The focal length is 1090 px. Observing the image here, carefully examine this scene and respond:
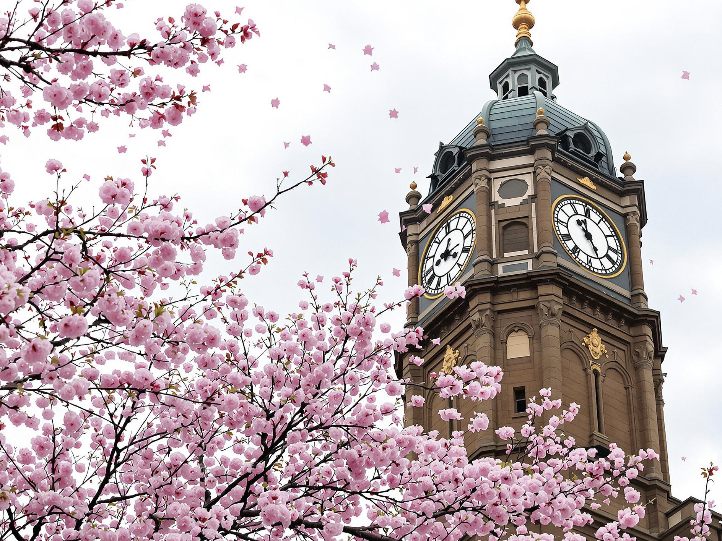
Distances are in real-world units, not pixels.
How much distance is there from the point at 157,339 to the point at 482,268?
3289 cm

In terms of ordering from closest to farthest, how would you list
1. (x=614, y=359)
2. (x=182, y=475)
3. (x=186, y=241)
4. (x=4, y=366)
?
(x=4, y=366) → (x=186, y=241) → (x=182, y=475) → (x=614, y=359)

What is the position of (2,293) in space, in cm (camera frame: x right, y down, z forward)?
(-290, 18, 891)

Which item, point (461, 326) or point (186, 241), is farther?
point (461, 326)

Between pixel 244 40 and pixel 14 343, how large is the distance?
3.56 m

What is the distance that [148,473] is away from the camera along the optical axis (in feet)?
44.1

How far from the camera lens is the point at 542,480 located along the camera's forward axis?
16.6 m

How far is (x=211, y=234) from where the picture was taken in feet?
38.4

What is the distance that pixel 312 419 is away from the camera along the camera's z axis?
46.0 feet

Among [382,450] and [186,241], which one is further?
[382,450]

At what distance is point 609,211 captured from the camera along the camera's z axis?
47657 mm

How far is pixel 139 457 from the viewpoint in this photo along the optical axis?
1346 cm

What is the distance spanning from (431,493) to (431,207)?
33.3m

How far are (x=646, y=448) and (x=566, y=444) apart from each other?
17.0 metres

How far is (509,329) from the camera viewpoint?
42359 millimetres

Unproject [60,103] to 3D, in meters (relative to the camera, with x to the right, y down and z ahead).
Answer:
(-2.79, -1.56, 10.24)

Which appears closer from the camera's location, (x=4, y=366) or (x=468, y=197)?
(x=4, y=366)

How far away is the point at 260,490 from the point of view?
13329 millimetres

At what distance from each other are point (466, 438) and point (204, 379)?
1111 inches

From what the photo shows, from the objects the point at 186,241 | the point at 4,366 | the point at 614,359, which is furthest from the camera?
the point at 614,359

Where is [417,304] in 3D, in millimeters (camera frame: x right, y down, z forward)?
(2451, 1469, 47173)

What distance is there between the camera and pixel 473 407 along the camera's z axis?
4175 cm

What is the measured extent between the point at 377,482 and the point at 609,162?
127 feet
